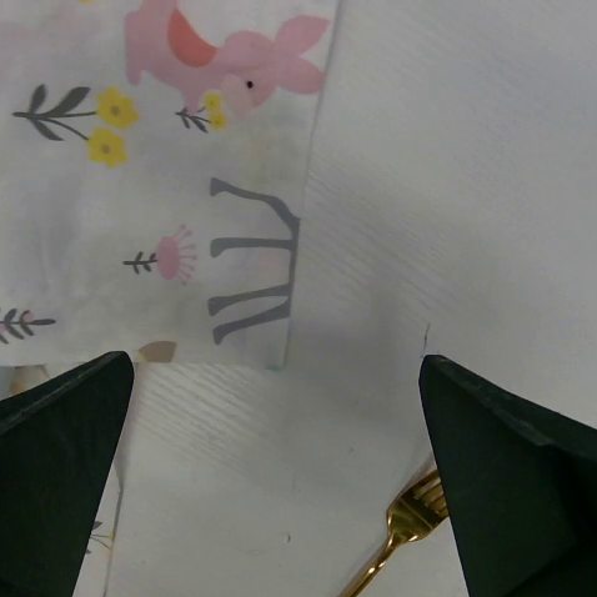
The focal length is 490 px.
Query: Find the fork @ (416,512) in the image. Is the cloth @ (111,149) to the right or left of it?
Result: left
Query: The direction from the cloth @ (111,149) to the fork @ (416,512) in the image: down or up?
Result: down
